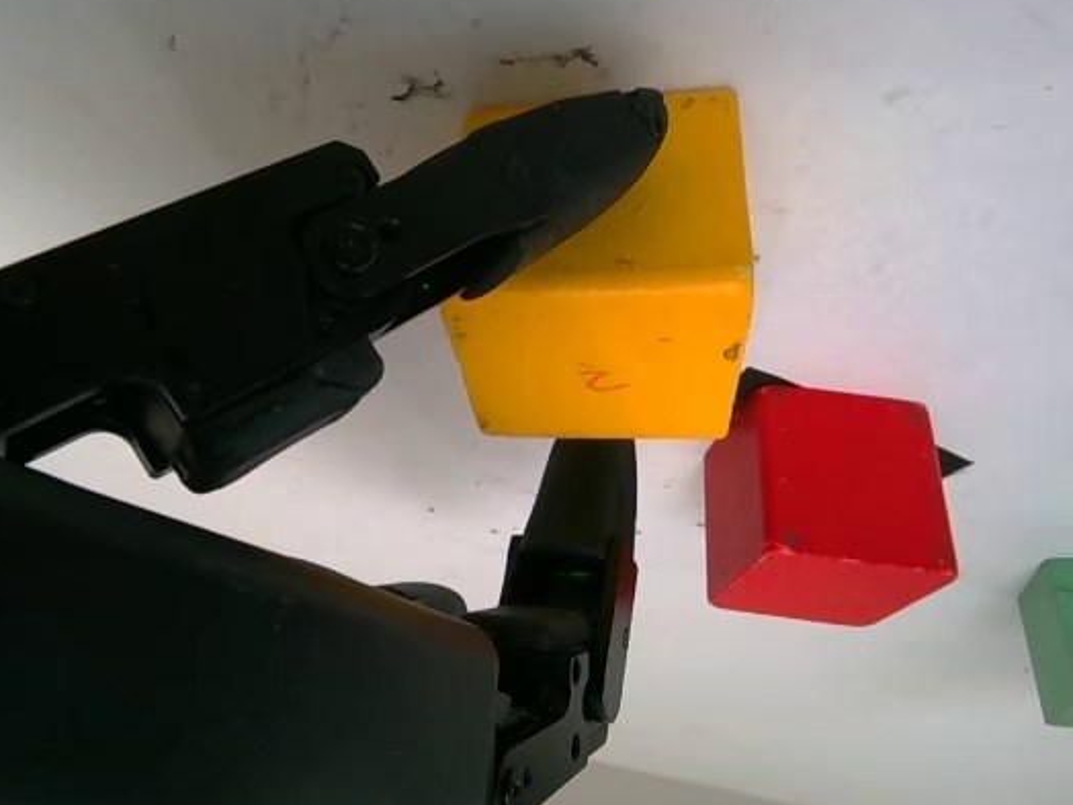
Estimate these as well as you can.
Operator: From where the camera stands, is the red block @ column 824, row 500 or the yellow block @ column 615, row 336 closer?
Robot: The yellow block is closest.
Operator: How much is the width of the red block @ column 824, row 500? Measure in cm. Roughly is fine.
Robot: That'd be about 6 cm.
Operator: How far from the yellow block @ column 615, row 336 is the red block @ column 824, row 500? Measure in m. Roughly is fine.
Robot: Looks like 0.10 m.
